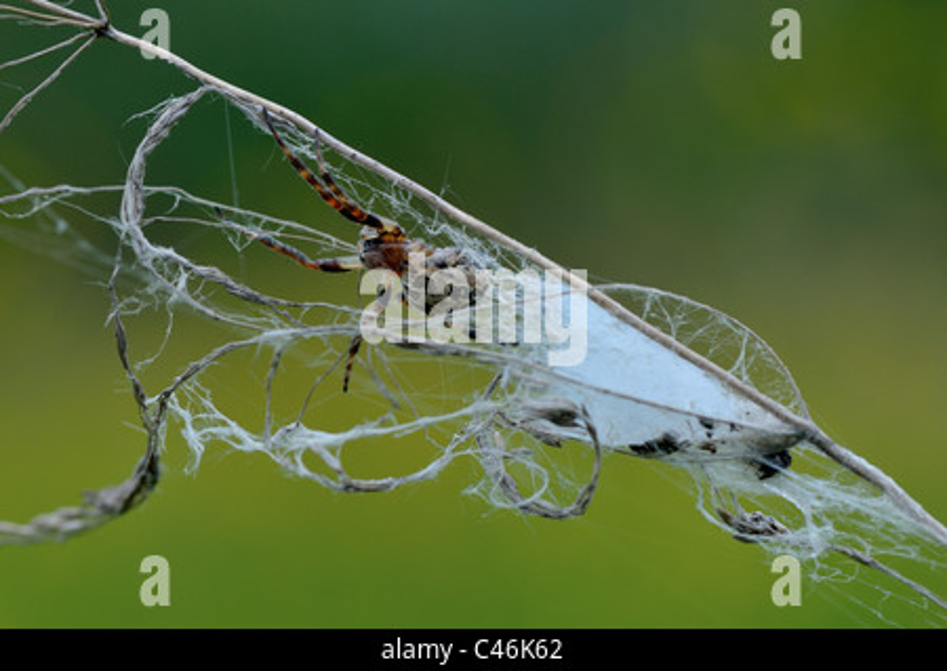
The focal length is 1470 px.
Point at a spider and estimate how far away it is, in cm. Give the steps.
Pixel: (371, 242)
Endpoints: (264, 120), (436, 301)
Size in the image = √((436 - 264)² + (301 - 120)²) = 250 px
Actual size ≈ 1.9 cm
Depth = focal length × actual size / size in the image = 1470 × 1.9 / 250 = 11.2 cm
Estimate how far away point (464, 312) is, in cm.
10.7
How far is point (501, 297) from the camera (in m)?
0.109
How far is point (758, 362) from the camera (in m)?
0.109
